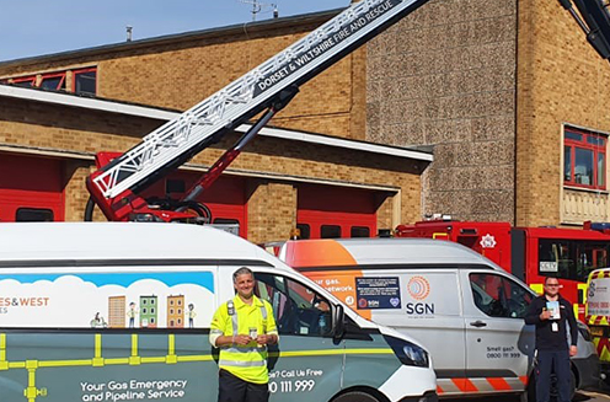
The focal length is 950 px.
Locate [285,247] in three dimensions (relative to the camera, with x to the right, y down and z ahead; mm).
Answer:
(-239, 593, 12121)

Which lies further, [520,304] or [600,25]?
[600,25]

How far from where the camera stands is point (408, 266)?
11.5 m

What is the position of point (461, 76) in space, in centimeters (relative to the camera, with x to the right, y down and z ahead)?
(421, -334, 2544)

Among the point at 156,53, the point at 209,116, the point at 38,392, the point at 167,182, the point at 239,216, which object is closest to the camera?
the point at 38,392

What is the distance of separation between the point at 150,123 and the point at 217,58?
36.7 feet

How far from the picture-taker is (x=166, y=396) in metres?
8.10

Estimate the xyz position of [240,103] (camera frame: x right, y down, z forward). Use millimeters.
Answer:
(-942, -1427, 14181)

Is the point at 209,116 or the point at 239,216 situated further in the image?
the point at 239,216

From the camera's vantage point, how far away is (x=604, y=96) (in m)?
27.2

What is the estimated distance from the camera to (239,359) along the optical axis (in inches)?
312

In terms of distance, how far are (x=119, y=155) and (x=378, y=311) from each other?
15.8ft

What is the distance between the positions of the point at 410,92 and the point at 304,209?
18.8ft

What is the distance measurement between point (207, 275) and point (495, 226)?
418 inches

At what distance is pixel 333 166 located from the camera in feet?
75.2

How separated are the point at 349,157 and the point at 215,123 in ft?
31.5

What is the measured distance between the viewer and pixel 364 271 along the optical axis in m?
11.5

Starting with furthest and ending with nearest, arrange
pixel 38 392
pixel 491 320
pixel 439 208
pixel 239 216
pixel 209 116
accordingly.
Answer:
pixel 439 208, pixel 239 216, pixel 209 116, pixel 491 320, pixel 38 392

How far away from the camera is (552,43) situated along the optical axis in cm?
2503

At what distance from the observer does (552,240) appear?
18001 millimetres

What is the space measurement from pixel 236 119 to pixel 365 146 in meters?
9.62

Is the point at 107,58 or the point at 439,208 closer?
the point at 439,208

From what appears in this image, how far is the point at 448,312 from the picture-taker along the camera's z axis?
11385 mm
